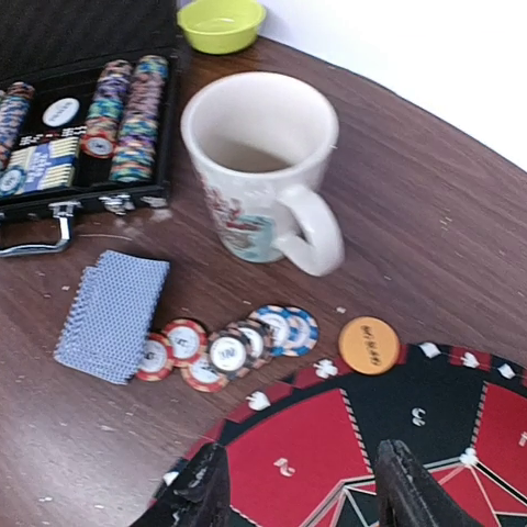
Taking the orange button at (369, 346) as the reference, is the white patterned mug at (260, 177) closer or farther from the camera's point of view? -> closer
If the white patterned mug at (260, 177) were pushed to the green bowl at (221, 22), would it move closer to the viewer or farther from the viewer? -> farther
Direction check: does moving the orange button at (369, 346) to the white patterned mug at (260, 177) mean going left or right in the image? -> left
